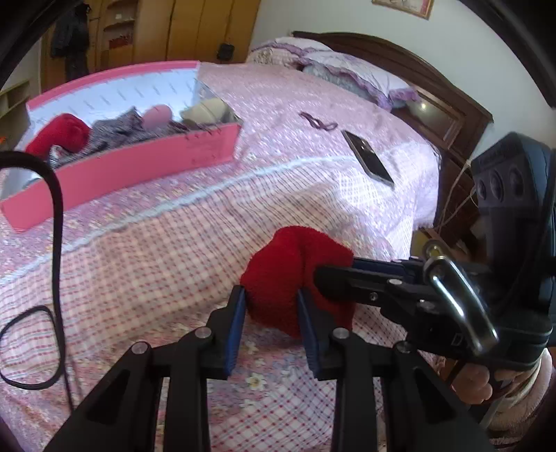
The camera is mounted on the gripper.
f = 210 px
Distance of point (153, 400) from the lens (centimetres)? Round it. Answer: It's roughly 5 cm from the lens.
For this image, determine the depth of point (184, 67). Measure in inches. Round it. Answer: The depth is 8 in.
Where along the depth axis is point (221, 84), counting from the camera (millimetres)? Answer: About 487 mm from the camera.
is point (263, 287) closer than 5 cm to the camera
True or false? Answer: False
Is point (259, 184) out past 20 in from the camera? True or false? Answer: False
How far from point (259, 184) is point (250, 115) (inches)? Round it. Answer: It comes to 7 in.
